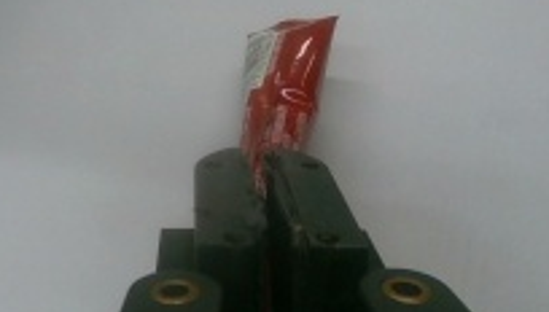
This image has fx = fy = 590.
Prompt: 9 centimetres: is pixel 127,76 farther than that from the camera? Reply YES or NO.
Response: YES.

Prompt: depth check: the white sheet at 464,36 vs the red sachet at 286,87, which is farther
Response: white sheet

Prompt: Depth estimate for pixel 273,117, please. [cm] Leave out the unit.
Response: 13.0

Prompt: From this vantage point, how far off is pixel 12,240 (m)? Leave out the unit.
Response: 0.145

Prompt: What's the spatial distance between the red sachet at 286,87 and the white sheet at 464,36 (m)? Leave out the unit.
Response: 0.089

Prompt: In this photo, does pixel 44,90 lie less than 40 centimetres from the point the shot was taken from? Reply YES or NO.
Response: YES.

